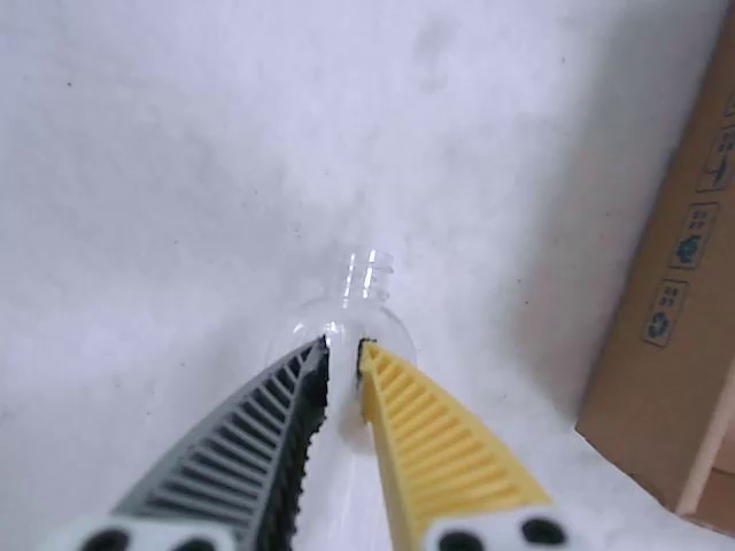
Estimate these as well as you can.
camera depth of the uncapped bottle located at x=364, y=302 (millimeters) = 157
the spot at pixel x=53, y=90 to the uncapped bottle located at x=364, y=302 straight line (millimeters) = 107
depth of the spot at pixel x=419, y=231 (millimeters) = 157
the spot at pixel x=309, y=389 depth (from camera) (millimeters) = 117
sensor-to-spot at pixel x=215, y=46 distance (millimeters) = 148
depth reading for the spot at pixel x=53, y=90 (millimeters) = 146
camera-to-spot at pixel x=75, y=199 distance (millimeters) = 149
